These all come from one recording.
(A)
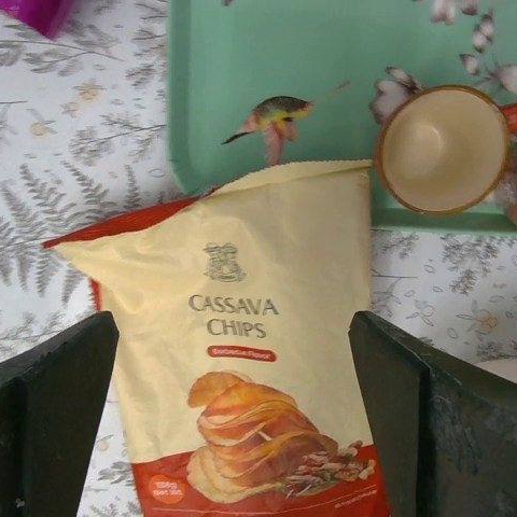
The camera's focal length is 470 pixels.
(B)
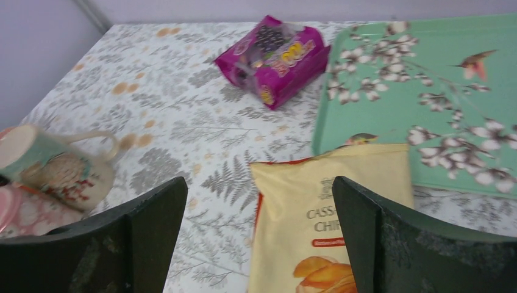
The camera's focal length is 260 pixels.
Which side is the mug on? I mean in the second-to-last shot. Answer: Right.
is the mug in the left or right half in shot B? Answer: Left.
